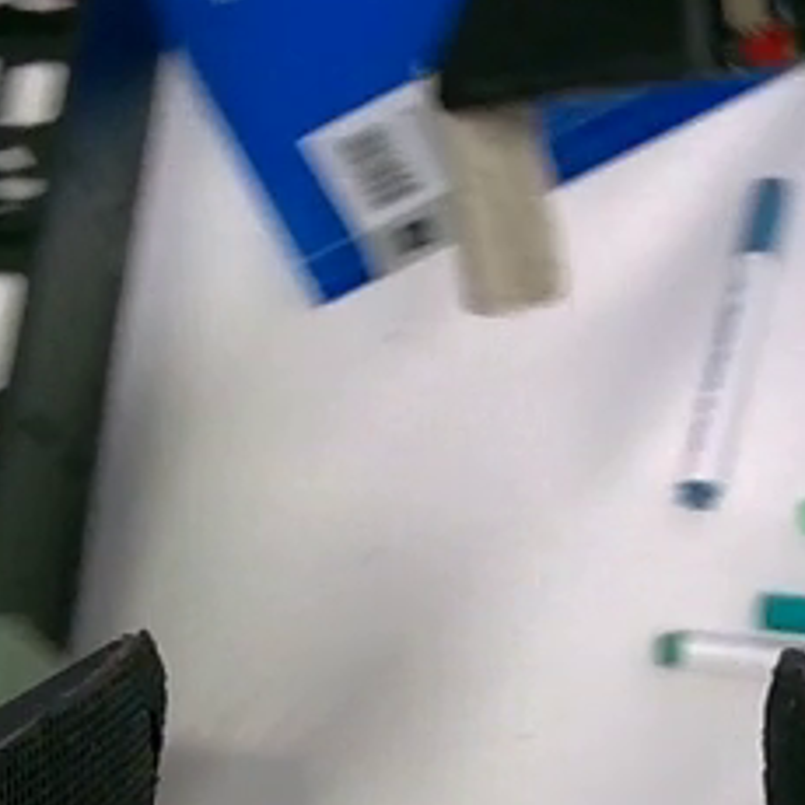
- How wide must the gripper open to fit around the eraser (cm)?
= 2.4
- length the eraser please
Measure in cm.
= 4.2
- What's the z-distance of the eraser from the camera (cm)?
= 29.4
